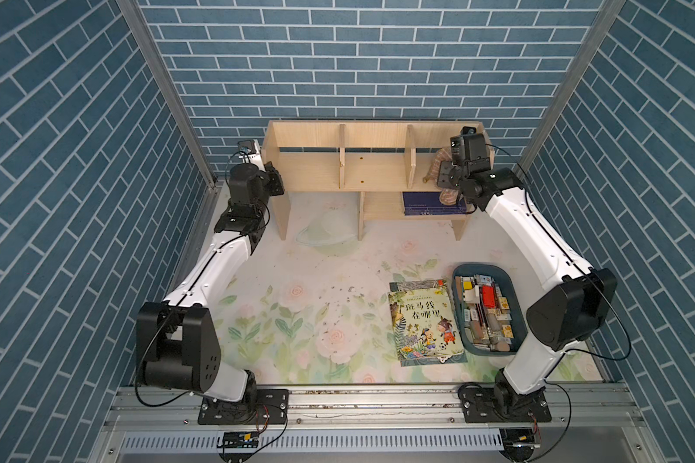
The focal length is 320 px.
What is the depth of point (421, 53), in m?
0.901
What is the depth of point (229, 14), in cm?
82.6
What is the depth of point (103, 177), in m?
0.722
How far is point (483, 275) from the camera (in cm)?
94.2
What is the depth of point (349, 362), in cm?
81.7
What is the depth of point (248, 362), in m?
0.819
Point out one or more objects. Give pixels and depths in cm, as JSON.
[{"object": "red item in tray", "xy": [488, 297], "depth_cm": 90.3}, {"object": "illustrated children's picture book", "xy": [427, 333], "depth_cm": 85.0}, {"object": "teal storage tray", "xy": [492, 317], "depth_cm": 86.6}]
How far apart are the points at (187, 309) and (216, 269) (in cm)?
7.9
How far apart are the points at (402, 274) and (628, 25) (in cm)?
84.9
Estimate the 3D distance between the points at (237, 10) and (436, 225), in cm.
85.7
